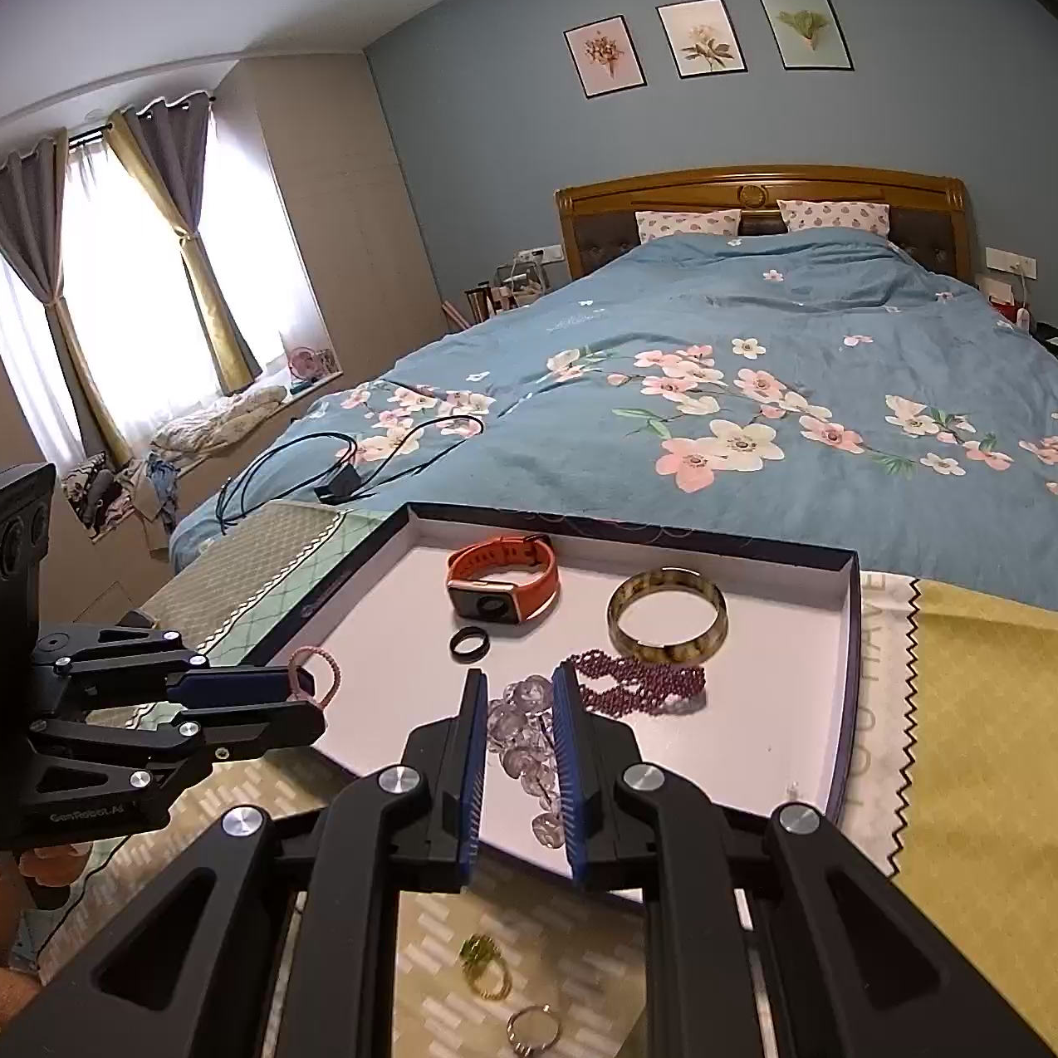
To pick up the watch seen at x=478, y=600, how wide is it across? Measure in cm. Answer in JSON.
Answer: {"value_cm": 6.2}
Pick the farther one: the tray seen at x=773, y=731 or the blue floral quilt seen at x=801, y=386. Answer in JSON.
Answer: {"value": "blue floral quilt"}
